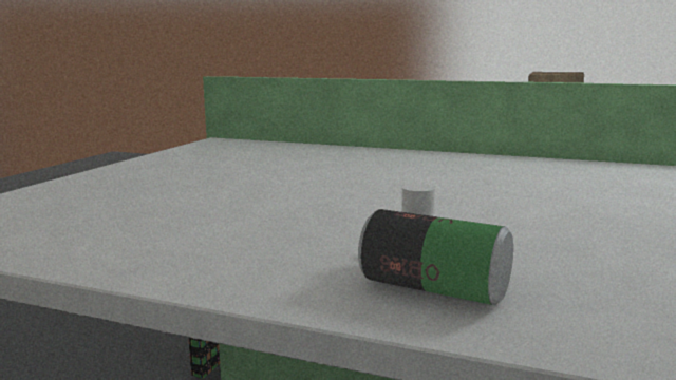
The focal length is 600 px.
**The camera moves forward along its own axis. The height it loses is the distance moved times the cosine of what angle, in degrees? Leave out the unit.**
76

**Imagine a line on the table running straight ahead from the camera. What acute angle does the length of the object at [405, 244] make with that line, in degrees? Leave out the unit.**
61

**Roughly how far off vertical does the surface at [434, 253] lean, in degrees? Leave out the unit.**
22

